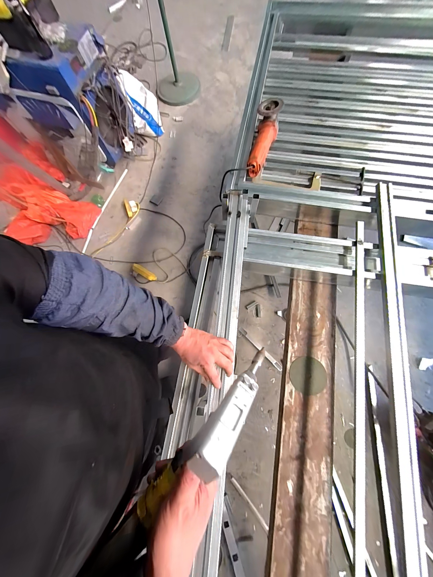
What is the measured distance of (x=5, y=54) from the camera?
1.13m

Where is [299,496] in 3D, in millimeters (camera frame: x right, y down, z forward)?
(226, 569, 567)

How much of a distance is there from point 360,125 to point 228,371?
106.4 centimetres

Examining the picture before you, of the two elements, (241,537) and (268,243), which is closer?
(268,243)

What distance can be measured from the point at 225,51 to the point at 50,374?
286.8 cm

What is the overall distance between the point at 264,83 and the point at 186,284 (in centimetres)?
109.4

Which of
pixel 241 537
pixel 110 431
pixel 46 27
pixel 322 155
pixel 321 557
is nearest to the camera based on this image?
pixel 110 431

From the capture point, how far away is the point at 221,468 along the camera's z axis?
0.725 feet

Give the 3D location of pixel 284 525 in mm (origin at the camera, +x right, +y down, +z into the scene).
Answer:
(182, 631, 551)

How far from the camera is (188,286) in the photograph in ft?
4.74

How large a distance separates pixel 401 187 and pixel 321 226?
302 millimetres

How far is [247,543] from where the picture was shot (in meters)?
1.04

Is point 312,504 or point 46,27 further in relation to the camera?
point 46,27

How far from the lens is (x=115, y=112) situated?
142.9 centimetres

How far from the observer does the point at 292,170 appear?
799 mm

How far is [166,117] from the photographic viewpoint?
183.9 cm

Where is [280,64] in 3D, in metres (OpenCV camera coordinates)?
(0.294, -1.031, 0.955)

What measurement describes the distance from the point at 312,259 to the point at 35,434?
715 mm

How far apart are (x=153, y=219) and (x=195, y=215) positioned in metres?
0.32

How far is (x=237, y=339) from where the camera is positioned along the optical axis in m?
1.32

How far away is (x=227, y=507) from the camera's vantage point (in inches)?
41.45

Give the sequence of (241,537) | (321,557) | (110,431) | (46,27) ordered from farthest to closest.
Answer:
(46,27)
(241,537)
(321,557)
(110,431)

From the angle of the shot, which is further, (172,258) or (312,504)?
(172,258)
